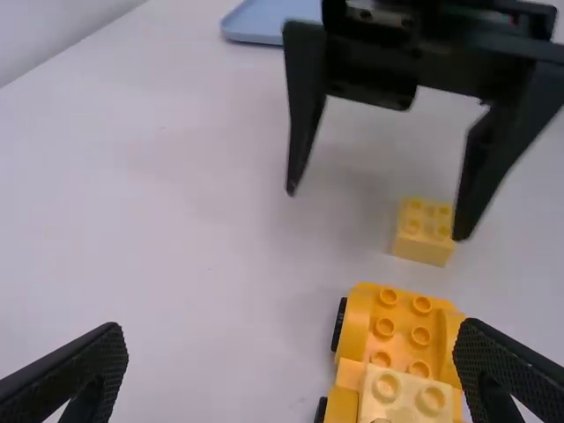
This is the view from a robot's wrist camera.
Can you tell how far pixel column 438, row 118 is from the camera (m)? Pixel column 438, row 118 sits about 0.314 m away.
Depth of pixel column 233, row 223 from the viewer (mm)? 232 mm, roughly.
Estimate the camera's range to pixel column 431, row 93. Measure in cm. 34.4 cm from the camera.
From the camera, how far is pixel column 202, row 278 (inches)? Close to 8.0 in.
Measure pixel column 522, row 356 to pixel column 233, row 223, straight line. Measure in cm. Looks like 18.5 cm.
